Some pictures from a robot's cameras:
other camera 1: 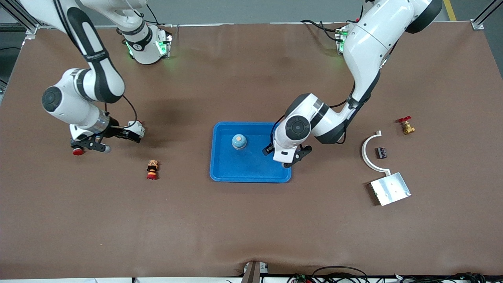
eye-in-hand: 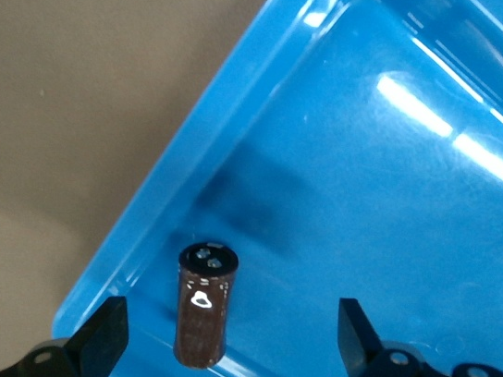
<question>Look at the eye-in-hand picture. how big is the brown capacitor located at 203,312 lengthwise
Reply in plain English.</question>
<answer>It comes to about 6.5 centimeters.</answer>
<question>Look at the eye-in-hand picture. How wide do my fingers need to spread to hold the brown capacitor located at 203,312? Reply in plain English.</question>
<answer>About 2.4 centimeters across.</answer>
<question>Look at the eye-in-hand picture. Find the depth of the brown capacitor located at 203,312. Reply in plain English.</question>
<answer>Roughly 17.1 centimeters.</answer>
